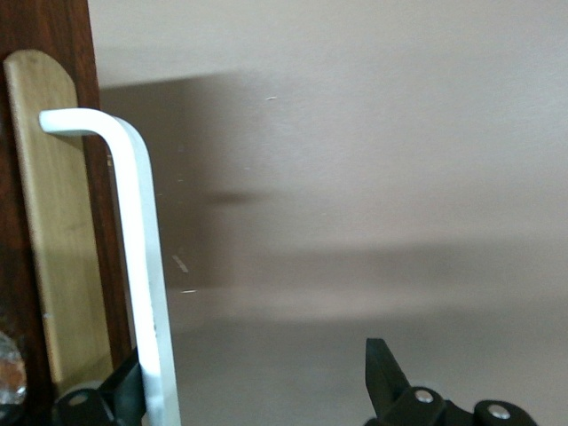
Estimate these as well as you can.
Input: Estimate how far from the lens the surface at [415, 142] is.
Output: 10.0 inches
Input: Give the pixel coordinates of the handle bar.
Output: [146, 266]
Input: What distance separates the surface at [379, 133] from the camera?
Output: 10.0 inches
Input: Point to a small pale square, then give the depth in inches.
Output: I can't tell, because I don't see any small pale square.
